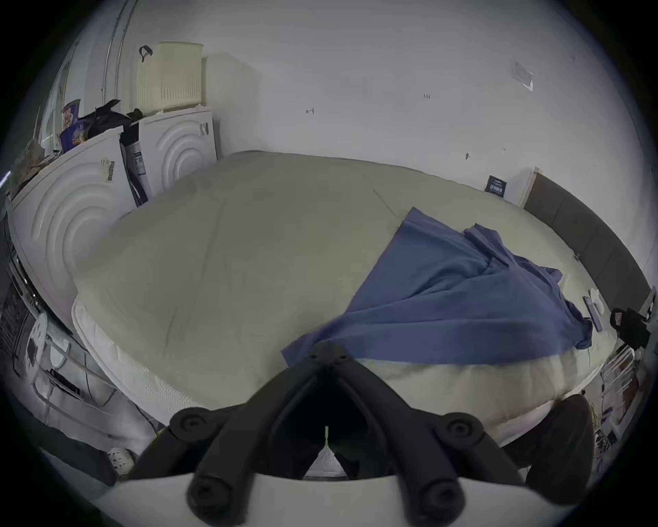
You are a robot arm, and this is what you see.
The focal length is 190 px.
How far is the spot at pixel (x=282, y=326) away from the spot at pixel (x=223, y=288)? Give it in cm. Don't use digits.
Eleven centimetres
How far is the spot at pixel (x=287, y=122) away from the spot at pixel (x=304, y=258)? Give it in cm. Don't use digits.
One hundred six centimetres
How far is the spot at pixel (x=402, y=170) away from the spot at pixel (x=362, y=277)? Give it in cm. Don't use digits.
Eighty-seven centimetres
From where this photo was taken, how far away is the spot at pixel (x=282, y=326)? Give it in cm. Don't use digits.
Twenty-two centimetres
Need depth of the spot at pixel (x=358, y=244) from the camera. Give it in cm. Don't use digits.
Thirty-five centimetres
